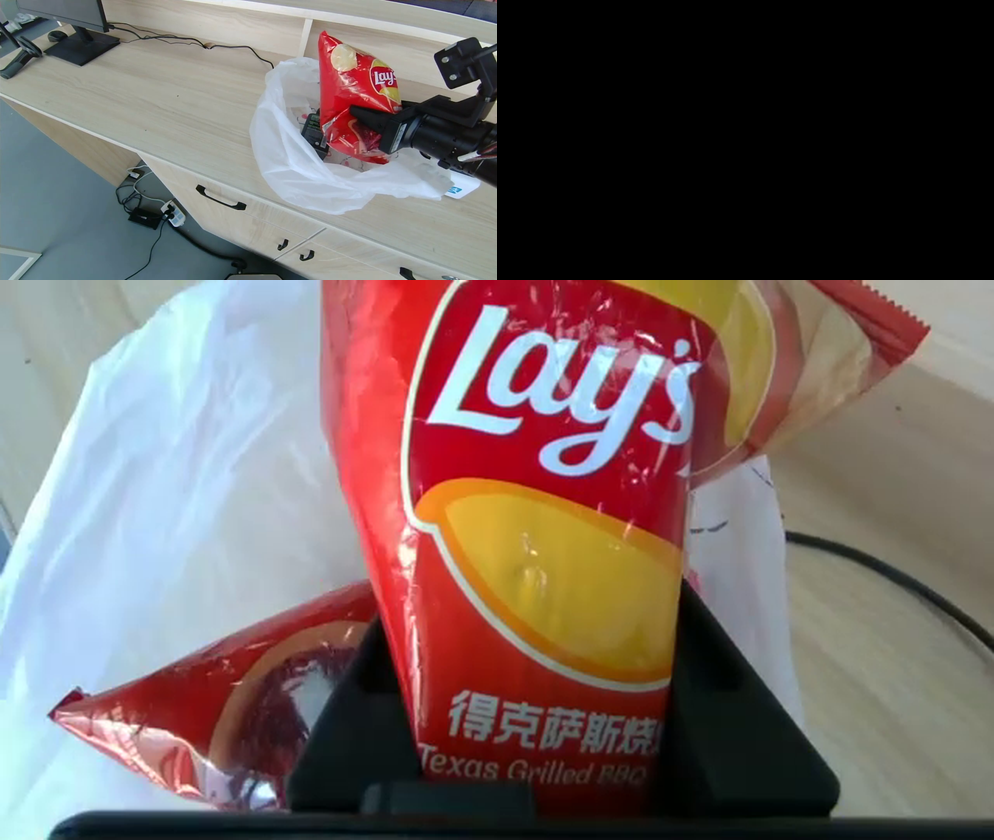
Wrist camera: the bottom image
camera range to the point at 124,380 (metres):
0.175
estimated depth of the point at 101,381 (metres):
0.171
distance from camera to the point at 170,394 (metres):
0.184
